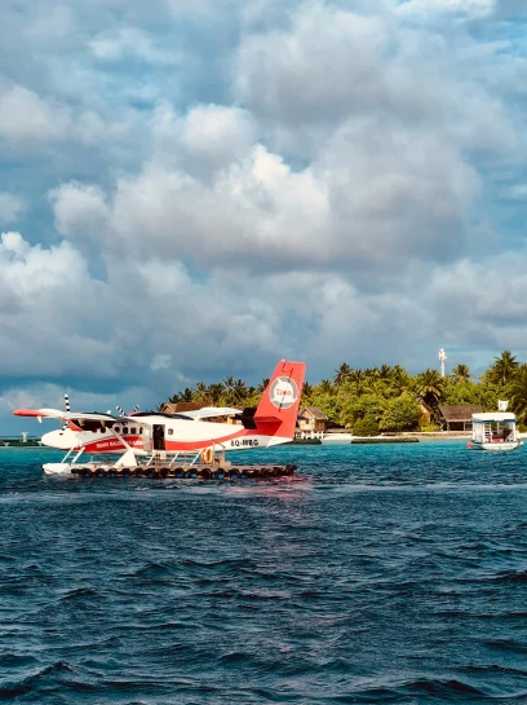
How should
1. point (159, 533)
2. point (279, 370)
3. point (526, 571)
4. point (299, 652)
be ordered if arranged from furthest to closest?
point (279, 370)
point (159, 533)
point (526, 571)
point (299, 652)

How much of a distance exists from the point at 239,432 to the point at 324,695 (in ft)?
168

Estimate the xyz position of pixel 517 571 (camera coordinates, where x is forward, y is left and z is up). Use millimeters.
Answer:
(23930, -6903, -5953)

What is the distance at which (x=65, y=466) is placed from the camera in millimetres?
68182

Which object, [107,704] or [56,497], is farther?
[56,497]

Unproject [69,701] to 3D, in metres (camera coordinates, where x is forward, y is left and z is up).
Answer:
(12.61, 2.84, -5.09)

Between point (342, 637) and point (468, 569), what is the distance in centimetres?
898

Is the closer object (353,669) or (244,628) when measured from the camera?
(353,669)

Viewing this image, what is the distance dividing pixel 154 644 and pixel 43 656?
6.64 feet

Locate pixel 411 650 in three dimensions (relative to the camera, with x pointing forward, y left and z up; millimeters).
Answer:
(15478, -2603, -5250)

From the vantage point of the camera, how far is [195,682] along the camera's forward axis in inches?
533

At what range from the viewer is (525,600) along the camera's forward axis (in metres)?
19.9

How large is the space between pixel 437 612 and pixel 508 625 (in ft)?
5.48

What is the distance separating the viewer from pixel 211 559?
2647 cm

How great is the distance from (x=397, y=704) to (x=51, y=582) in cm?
1269

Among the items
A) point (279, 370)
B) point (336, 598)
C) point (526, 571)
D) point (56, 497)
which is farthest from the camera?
point (279, 370)

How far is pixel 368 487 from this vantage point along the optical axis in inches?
2256

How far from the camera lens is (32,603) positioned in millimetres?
19952

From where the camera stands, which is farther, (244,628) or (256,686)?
(244,628)

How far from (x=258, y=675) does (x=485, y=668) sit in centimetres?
371

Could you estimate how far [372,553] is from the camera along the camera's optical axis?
2746 cm

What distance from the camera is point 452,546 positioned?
29.1 meters

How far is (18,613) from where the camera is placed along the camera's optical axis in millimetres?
18806
